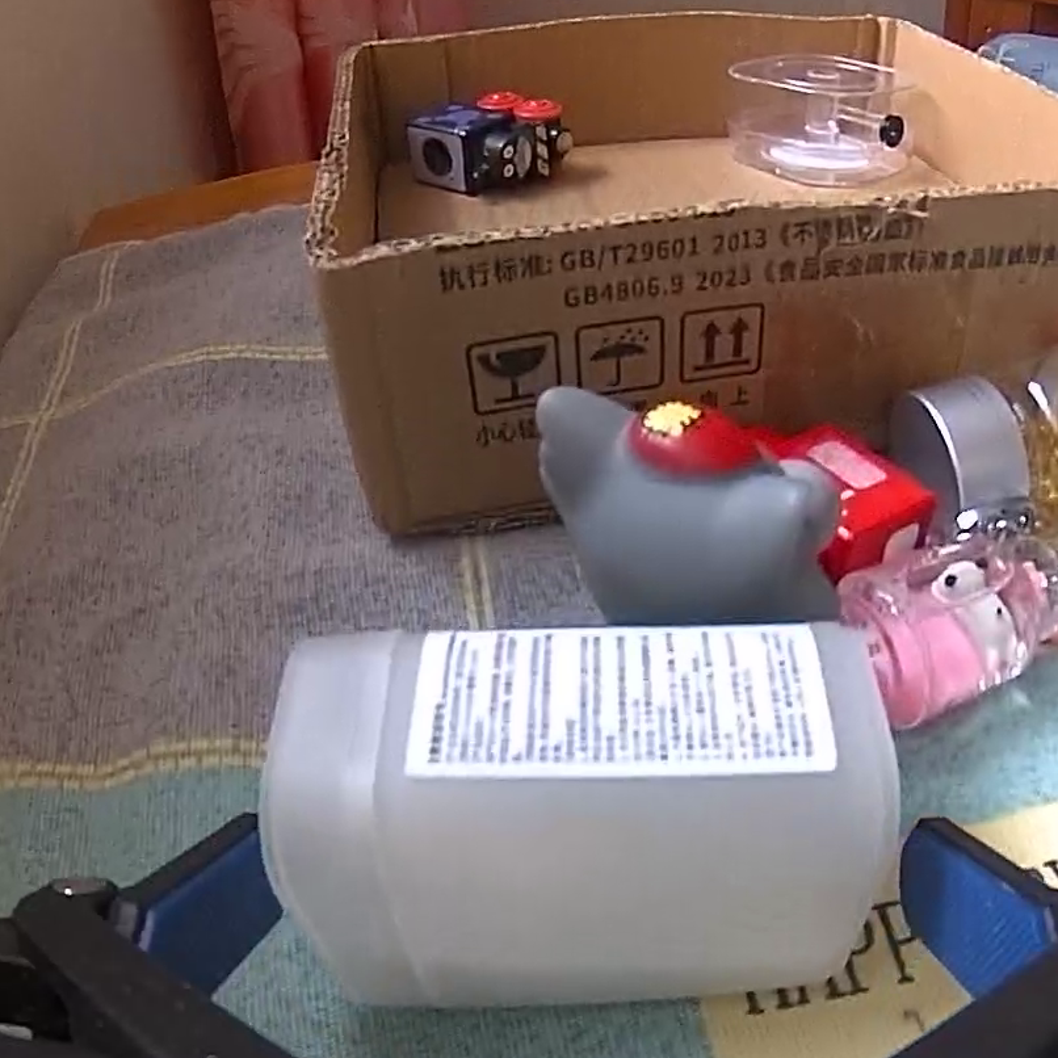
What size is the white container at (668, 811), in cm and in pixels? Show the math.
Physical size ≈ 8.2 cm
Opposite edges: (261, 823), (898, 807)
Apparent size = √((898 − 261)² + (823 − 807)²) = 637 px
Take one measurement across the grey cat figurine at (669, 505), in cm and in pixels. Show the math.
Physical size ≈ 4.8 cm
Opposite edges: (554, 505), (838, 505)
Apparent size = 838 − 554 = 284 px
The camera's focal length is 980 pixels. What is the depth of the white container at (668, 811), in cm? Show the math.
Depth = focal length × physical size ÷ apparent size = 980 × 8.2 ÷ 637 = 12.6 cm
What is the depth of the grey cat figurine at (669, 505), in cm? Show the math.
Depth = focal length × physical size ÷ apparent size = 980 × 4.8 ÷ 284 = 16.6 cm
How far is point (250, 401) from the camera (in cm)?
28.2
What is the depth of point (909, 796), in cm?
18.4
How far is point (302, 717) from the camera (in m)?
0.125
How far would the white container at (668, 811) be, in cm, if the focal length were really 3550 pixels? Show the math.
Depth = focal length × physical size ÷ apparent size = 3550 × 8.2 ÷ 637 = 45.7 cm
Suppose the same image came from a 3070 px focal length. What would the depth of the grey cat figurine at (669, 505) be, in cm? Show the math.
Depth = focal length × physical size ÷ apparent size = 3070 × 4.8 ÷ 284 = 51.9 cm
